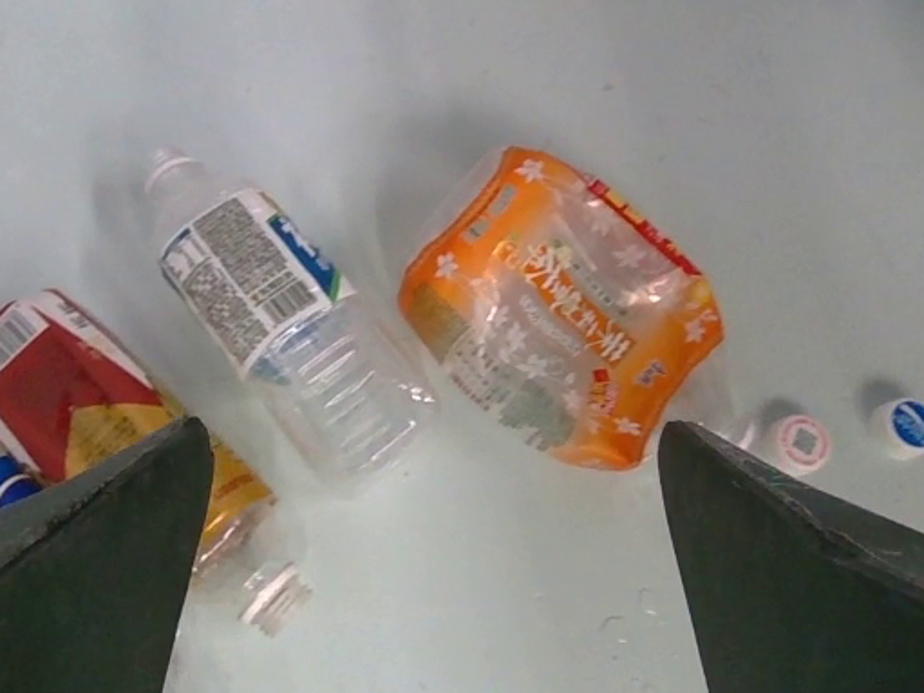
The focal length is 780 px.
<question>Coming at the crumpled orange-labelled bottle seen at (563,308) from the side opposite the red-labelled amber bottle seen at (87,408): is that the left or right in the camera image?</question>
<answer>Right</answer>
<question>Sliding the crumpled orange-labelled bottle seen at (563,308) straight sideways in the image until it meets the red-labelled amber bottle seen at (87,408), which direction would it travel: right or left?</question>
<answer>Left</answer>
